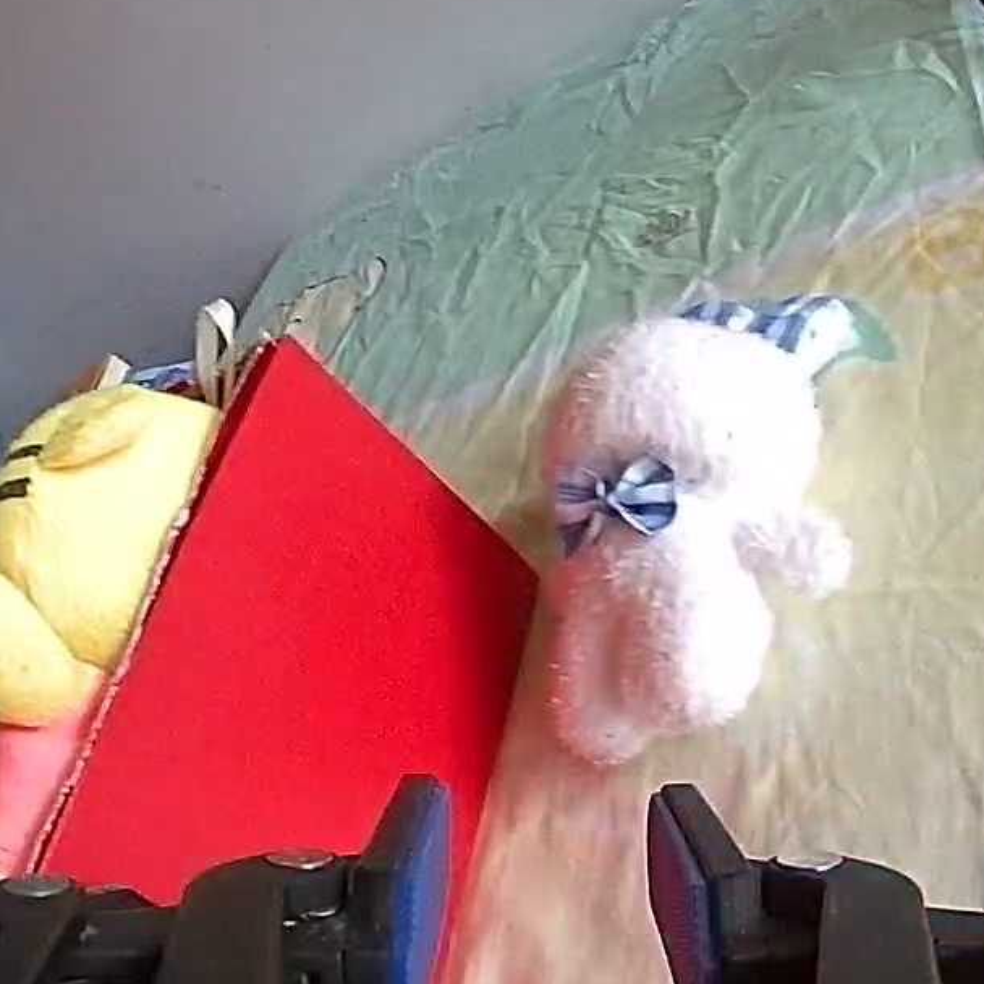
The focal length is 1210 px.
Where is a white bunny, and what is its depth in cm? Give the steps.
Position in the image: (682, 447)
Edge pixels: (693, 320), (702, 728)
Span in pixels = sqrt((702 - 693)^2 + (728 - 320)^2) = 408 px
Real span: about 11.3 cm
Depth = focal length * real span / span in pixels = 1210 * 11.3 / 408 = 33.5 cm
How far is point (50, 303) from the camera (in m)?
0.99
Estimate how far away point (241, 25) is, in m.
0.75
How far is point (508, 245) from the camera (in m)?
0.61
